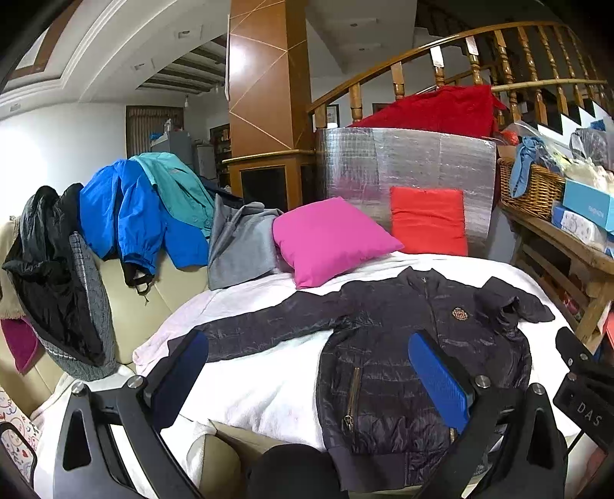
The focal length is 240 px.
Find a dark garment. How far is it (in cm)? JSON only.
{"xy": [384, 433], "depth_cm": 27.3}
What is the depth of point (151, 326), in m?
0.535
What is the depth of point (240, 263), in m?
0.803
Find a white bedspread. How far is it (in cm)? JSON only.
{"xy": [265, 394], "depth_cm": 38.6}
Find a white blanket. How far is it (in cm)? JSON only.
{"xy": [184, 437], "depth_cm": 30.1}
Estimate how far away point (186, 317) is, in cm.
60.5
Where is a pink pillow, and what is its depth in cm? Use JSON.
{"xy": [327, 238], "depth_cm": 77.3}
